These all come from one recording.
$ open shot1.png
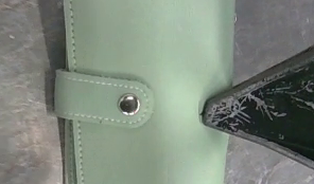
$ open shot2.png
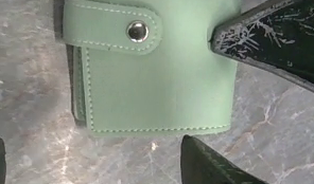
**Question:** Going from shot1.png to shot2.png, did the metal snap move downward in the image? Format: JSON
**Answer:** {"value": "no"}

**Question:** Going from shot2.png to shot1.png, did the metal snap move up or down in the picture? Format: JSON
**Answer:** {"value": "down"}

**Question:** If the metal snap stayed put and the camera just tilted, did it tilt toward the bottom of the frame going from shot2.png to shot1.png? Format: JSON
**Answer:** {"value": "no"}

